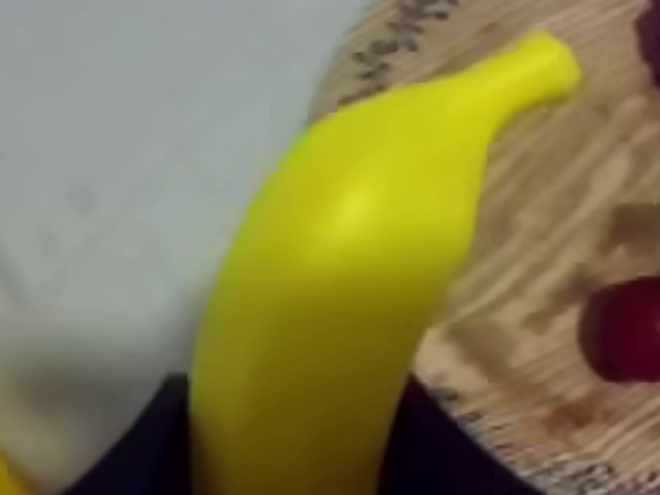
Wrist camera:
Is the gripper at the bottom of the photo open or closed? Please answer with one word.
Open
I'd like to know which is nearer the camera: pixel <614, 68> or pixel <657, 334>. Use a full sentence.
In the depth comparison of pixel <614, 68> and pixel <657, 334>, the closer one is pixel <657, 334>.
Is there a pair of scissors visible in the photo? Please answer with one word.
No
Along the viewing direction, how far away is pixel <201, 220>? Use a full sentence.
Pixel <201, 220> is at a depth of 14.4 inches.
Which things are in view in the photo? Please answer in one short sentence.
A yellow banana, a wooden board with dark printed decoration, a round dark red object, a pale surface, and dark gripper fingers are in view.
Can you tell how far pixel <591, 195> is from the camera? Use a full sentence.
The image puts pixel <591, 195> at a depth of 14.1 inches.
